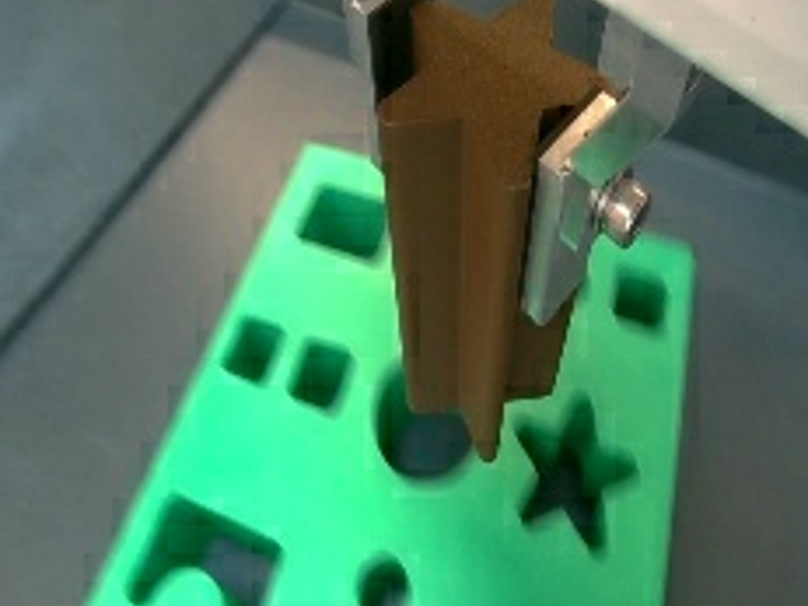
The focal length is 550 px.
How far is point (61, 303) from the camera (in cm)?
36.8
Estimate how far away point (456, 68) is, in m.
0.126
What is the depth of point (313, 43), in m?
0.467
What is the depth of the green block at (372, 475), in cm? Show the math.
Physical span ≈ 23.4 cm
Edge pixels: (173, 421), (666, 555)
Span in the image = √((666 - 173)² + (555 - 421)²) = 511 px
Distance = focal length × physical span / span in the image = 550 × 23.4 / 511 = 25.2 cm
